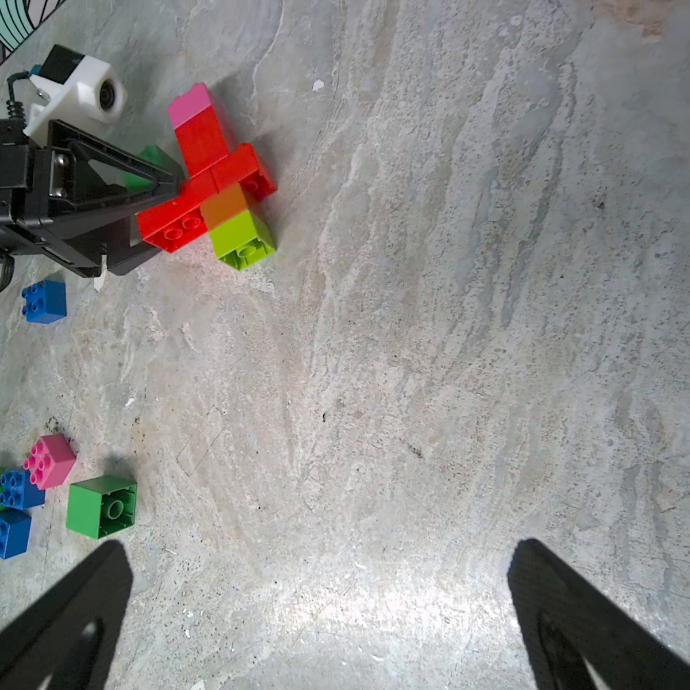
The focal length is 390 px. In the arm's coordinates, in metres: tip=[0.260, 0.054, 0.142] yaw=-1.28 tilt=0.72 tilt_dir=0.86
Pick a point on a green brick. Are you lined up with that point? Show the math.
Green brick: pixel (102, 499)
Spot straight below the gripper: (419, 466)
Error right in the image ≈ -0.230 m
Error up in the image ≈ -0.037 m
Image right, in the arm's axes = (cos(yaw), sin(yaw)) = (cos(-1.28), sin(-1.28)) = (0.287, -0.958)
Image up, in the arm's axes = (-sin(yaw), cos(yaw)) = (0.958, 0.287)
Move = error right · image right + error up · image up = -0.230 · (0.287, -0.958) + (-0.037) · (0.958, 0.287) = (-0.101, 0.210) m
Goal = tip + move = (0.260, 0.054) + (-0.101, 0.210) = (0.159, 0.264) m
Distance to move = √((-0.101)² + 0.210²) = 0.233 m
Lined up (within 0.02 m)? 0.233 ≥ 0.02, so no
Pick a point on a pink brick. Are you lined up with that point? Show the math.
Pink brick: pixel (49, 463)
Spot straight below the gripper: (419, 466)
Error right in the image ≈ -0.313 m
Error up in the image ≈ -0.019 m
Image right, in the arm's axes = (cos(yaw), sin(yaw)) = (cos(-1.28), sin(-1.28)) = (0.287, -0.958)
Image up, in the arm's axes = (-sin(yaw), cos(yaw)) = (0.958, 0.287)
Move = error right · image right + error up · image up = -0.313 · (0.287, -0.958) + (-0.019) · (0.958, 0.287) = (-0.108, 0.294) m
Goal = tip + move = (0.260, 0.054) + (-0.108, 0.294) = (0.152, 0.348) m
Distance to move = √((-0.108)² + 0.294²) = 0.313 m
Lined up (within 0.02 m)? 0.313 ≥ 0.02, so no
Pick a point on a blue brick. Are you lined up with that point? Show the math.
Blue brick: pixel (45, 298)
Spot straight below the gripper: (419, 466)
Error right in the image ≈ -0.336 m
Error up in the image ≈ 0.120 m
Image right, in the arm's axes = (cos(yaw), sin(yaw)) = (cos(-1.28), sin(-1.28)) = (0.287, -0.958)
Image up, in the arm's axes = (-sin(yaw), cos(yaw)) = (0.958, 0.287)
Move = error right · image right + error up · image up = -0.336 · (0.287, -0.958) + 0.120 · (0.958, 0.287) = (0.019, 0.356) m
Goal = tip + move = (0.260, 0.054) + (0.019, 0.356) = (0.279, 0.410) m
Distance to move = √(0.019² + 0.356²) = 0.357 m
Lined up (within 0.02 m)? 0.357 ≥ 0.02, so no
